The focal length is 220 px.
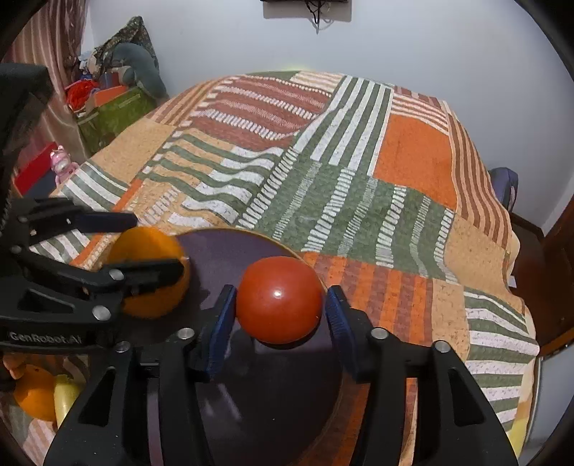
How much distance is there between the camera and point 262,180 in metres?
0.226

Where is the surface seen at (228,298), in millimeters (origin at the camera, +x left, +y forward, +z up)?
(25, 100, -29)

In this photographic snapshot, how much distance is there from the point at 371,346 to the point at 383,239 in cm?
16.3

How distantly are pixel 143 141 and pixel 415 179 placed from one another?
395mm

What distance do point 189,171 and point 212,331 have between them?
0.218 metres

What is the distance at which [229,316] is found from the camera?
0.308 ft

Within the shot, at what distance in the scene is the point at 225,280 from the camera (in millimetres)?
149

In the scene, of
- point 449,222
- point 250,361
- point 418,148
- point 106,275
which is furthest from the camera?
point 418,148

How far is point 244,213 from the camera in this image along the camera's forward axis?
0.704 ft

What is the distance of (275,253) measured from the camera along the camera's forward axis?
6.12 inches

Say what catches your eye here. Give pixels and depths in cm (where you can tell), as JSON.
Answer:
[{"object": "red tomato", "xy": [279, 300], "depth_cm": 9.7}, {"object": "orange", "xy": [148, 245], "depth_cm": 12.7}, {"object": "dark purple plate", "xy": [222, 251], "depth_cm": 16.1}, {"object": "yellow fruit", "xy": [66, 394]}]

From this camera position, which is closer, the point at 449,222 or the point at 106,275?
the point at 106,275

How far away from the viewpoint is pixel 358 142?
0.262 m

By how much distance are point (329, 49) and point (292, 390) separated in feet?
3.813

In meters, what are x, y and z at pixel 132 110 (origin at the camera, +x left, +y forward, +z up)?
(0.916, 0.978, 0.791)

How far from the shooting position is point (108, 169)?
9.99 inches

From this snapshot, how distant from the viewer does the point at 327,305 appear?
106mm

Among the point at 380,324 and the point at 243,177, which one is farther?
the point at 243,177
